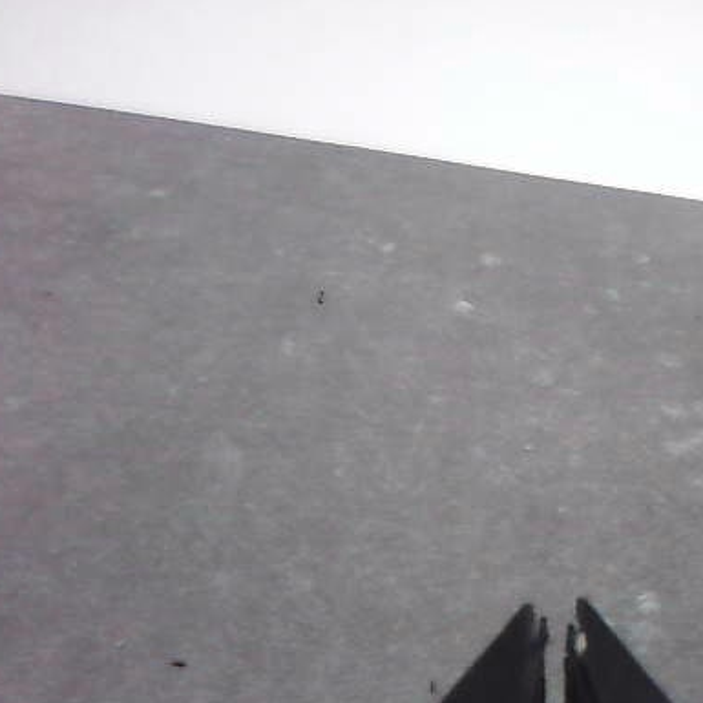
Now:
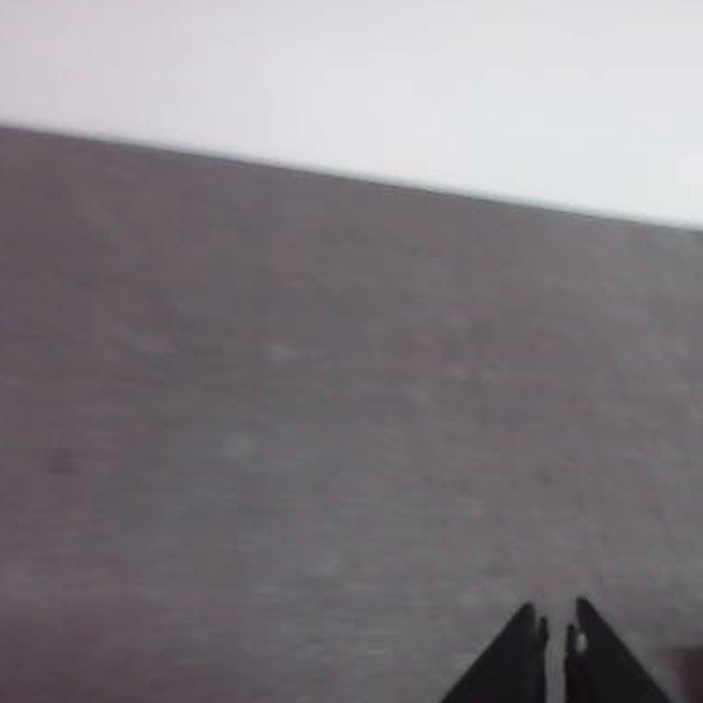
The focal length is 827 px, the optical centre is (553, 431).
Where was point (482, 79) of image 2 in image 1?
[659, 75]
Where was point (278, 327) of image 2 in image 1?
[486, 245]
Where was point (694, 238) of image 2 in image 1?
out of view
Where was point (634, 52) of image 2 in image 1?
out of view
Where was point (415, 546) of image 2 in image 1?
[616, 376]
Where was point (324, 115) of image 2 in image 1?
[522, 116]
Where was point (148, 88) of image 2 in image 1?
[383, 95]
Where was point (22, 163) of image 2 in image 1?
[282, 150]
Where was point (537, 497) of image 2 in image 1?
out of view
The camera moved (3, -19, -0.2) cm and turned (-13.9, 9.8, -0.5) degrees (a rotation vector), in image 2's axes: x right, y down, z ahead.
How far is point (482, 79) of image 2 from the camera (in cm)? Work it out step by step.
Match in image 1: (659, 75)
Lens distortion: small
With the camera's turn undone = (659, 75) rotated by (13.9, -9.8, 0.5) degrees = (526, -192)
Disparity in y = -192 - 79 = -271 px
Pixels from centre = -192 - 431 = -623 px
Depth = (focal length * move down - pixels from centre * move ahead) / disparity = (827 * (-19) - (-623) * (-0.2)) / (-271) = (-15713 - 124.6) / (-271) = -15837.6 / (-271) = 58.4 cm
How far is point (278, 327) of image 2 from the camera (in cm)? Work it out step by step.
Match in image 1: (486, 245)
Lens distortion: small
With the camera's turn undone = (486, 245) rotated by (13.9, -9.8, 0.5) degrees = (329, 6)
Disparity in y = 6 - 327 = -321 px
Pixels from centre = 6 - 431 = -425 px
Depth = (focal length * move down - pixels from centre * move ahead) / disparity = (827 * (-19) - (-425) * (-0.2)) / (-321) = (-15713 - 85) / (-321) = -15798 / (-321) = 49.2 cm
